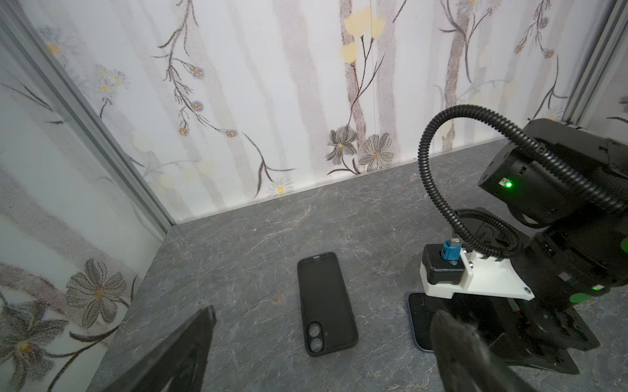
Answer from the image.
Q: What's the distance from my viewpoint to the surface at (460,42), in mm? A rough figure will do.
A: Approx. 514mm
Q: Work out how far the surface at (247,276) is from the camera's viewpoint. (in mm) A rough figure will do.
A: Approx. 408mm
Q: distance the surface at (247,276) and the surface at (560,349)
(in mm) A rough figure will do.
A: Approx. 414mm
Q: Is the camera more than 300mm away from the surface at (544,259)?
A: No
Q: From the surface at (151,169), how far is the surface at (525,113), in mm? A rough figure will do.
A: Approx. 1023mm
